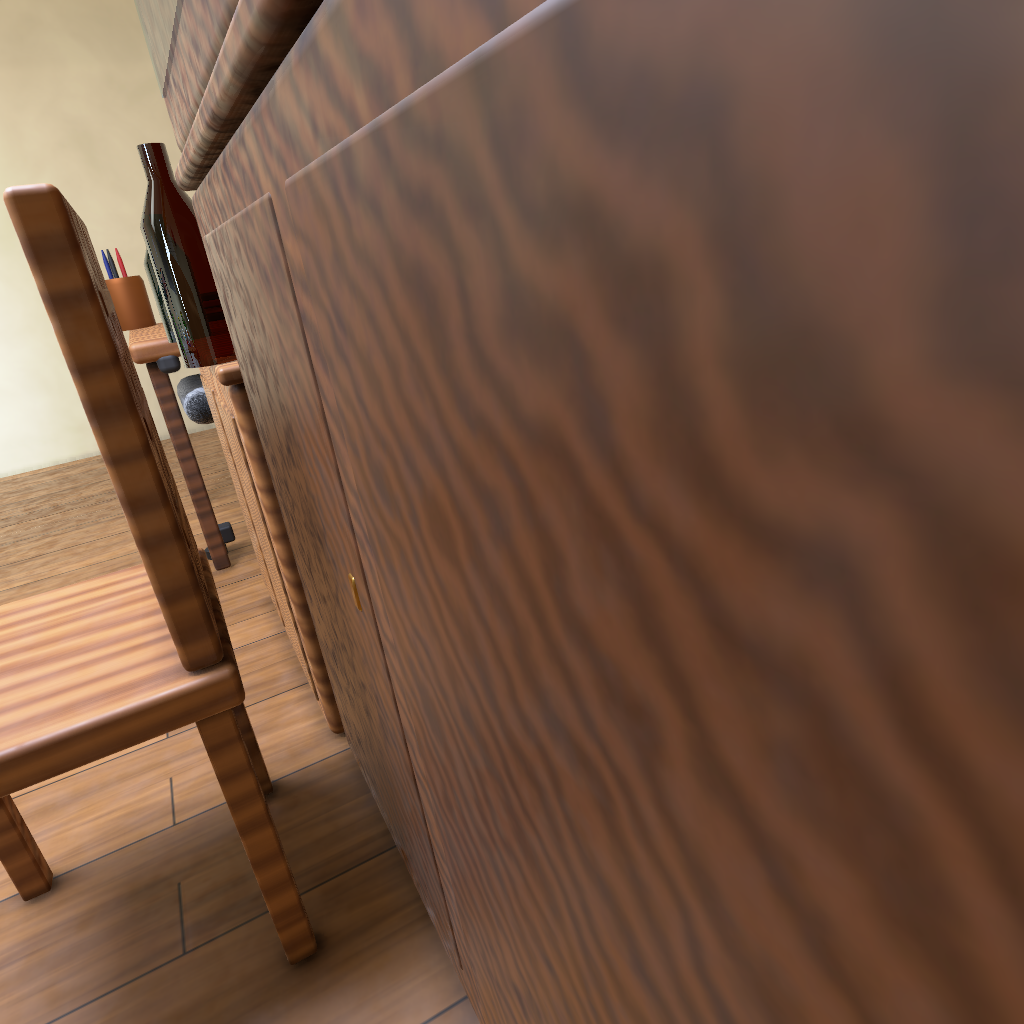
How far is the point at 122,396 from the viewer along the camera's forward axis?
0.660m

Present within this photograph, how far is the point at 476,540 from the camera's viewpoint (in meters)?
0.317

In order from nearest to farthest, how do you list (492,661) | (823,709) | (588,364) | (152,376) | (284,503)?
(823,709) < (588,364) < (492,661) < (284,503) < (152,376)

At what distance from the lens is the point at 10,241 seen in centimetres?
358.8

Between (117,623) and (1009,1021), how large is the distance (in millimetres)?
997

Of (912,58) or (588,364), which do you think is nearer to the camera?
(912,58)

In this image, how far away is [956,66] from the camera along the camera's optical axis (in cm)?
9.2

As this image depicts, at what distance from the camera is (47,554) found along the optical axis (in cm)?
259.8

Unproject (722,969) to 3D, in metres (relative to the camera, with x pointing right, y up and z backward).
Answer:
(0.070, -0.152, -0.227)

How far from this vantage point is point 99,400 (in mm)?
651

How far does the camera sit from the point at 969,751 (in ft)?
0.396

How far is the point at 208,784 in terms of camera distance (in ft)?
4.276

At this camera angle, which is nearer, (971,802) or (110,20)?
(971,802)

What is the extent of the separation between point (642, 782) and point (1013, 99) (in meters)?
0.212

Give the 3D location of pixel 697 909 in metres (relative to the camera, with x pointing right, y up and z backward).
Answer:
(0.062, -0.133, -0.230)

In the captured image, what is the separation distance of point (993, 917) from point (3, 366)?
466.5 cm

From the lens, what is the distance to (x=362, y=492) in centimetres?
51.0

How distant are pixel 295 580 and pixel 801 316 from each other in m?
1.211

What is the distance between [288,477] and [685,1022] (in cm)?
76.1

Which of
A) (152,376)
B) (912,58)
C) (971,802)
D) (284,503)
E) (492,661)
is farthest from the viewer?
(152,376)

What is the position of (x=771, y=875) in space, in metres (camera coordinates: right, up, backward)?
(0.070, -0.099, -0.186)

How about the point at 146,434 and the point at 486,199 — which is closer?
the point at 486,199

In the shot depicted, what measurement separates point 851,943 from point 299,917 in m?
0.954
